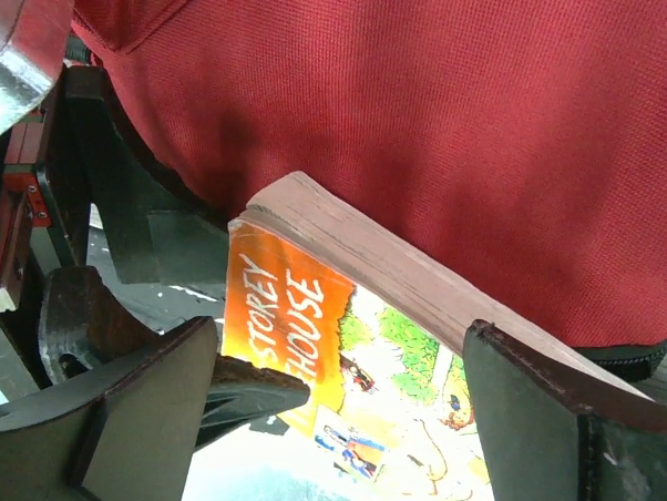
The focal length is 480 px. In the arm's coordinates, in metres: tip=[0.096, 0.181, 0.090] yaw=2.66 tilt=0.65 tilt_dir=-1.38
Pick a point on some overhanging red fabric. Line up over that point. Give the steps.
Overhanging red fabric: pixel (561, 137)
Going straight down, the gripper lands at: (365, 300)
Error right in the picture: about 0.054 m
Error up in the picture: about 0.056 m
Picture right, in the arm's axes = (cos(yaw), sin(yaw)) = (cos(2.66), sin(2.66)) = (-0.886, 0.463)
Picture up, in the arm's axes = (-sin(yaw), cos(yaw)) = (-0.463, -0.886)
Move = error right * picture right + error up * picture up = 0.054 * (-0.886, 0.463) + 0.056 * (-0.463, -0.886) = (-0.074, -0.025) m
New position = tip + move = (0.096, 0.181) + (-0.074, -0.025) = (0.022, 0.156) m
Length of the move = sqrt((-0.074)^2 + (-0.025)^2) = 0.078 m
Lined up before the move (within 0.02 m)? 0.078 >= 0.02, so no
